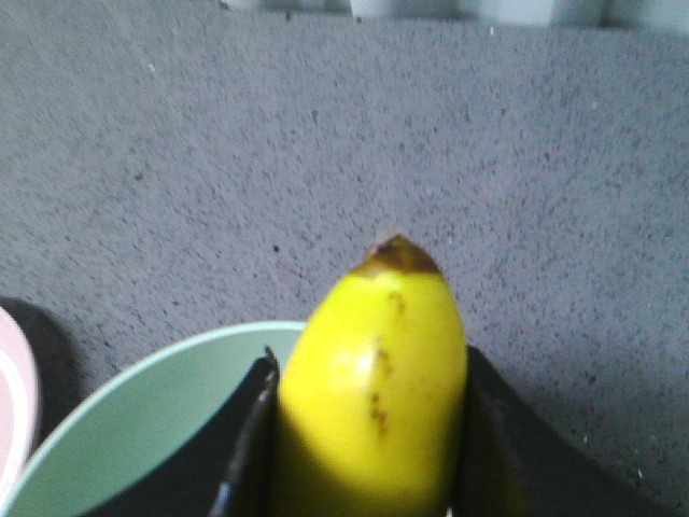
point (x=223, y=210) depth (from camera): 36.2 cm
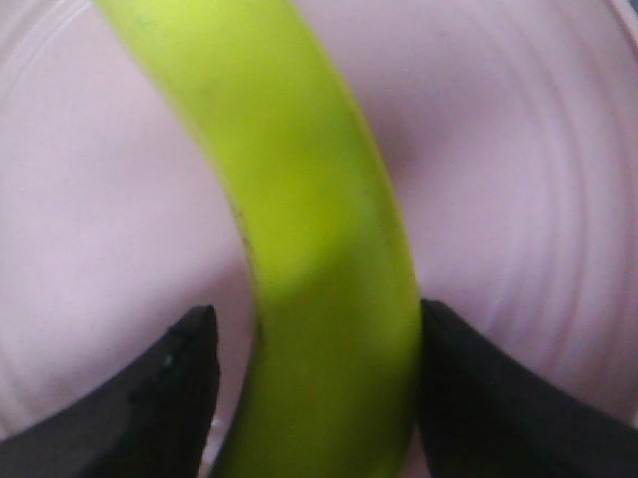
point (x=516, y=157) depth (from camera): 14.0 cm
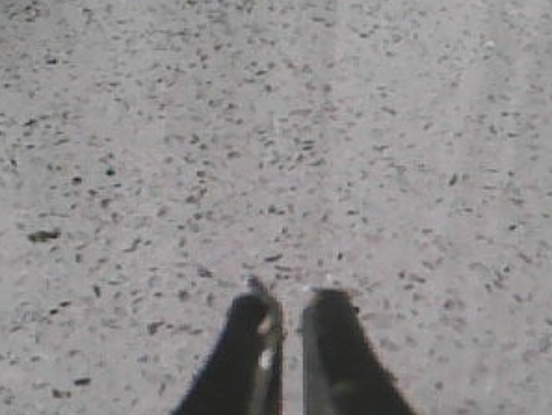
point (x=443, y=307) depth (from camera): 17.5 cm
